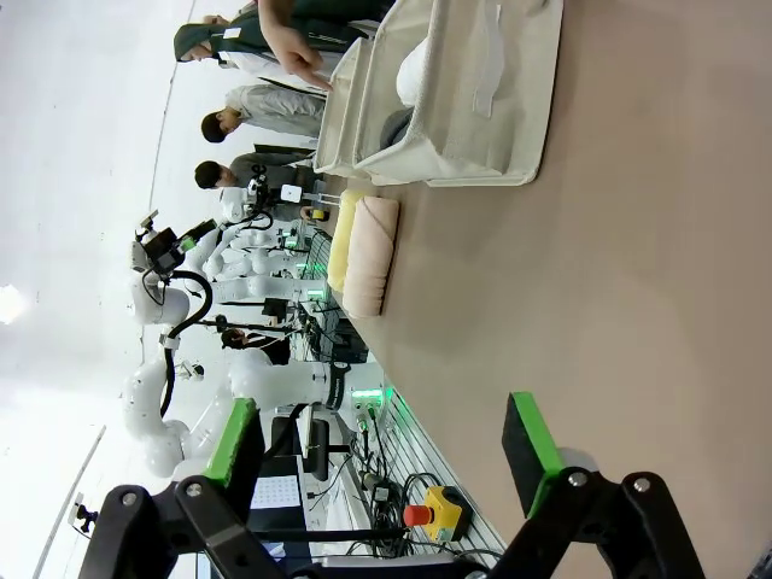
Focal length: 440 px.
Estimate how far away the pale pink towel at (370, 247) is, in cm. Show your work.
Physical size ≈ 21.1 cm
Opposite edges: (361, 317), (378, 198)
Apparent size = √((378 - 361)² + (317 - 198)²) = 120 px
Depth = focal length × physical size / apparent size = 440 × 21.1 / 120 = 77.4 cm
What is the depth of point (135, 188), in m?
4.25
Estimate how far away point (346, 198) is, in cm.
87.3
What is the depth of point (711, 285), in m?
0.20
